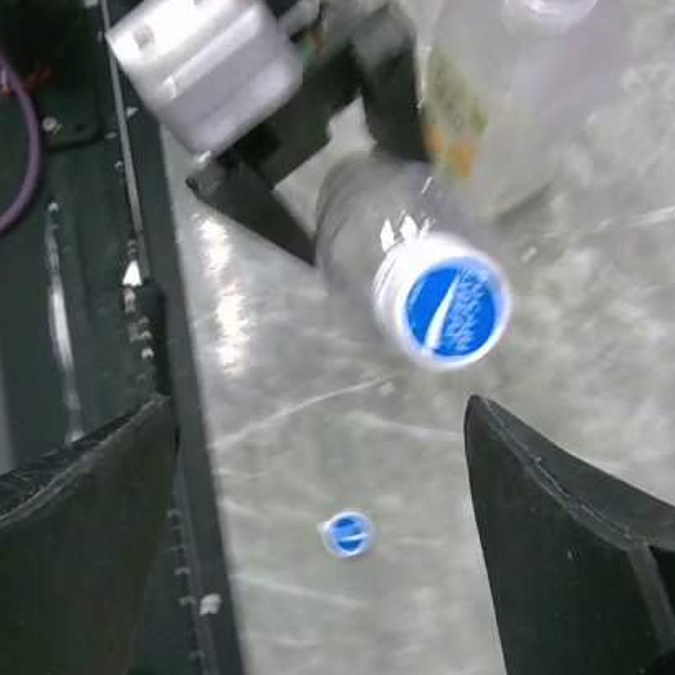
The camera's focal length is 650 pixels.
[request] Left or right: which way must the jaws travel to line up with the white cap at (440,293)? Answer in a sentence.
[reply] With respect to the fingers, the white cap at (440,293) is located on the right.
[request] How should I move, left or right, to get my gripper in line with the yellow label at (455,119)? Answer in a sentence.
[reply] To bring the tool in line with the yellow label at (455,119), nudge it right.
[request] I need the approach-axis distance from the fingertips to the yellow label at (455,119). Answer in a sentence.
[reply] Along the tool axis, the yellow label at (455,119) sits beyond the tool tip by 0.241m.
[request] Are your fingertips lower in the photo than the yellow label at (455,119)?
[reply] Yes.
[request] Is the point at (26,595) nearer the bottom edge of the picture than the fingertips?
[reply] Yes.
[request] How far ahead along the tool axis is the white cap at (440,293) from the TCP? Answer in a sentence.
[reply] The fingertips would draw even with the white cap at (440,293) after a forward move of 0.027m.
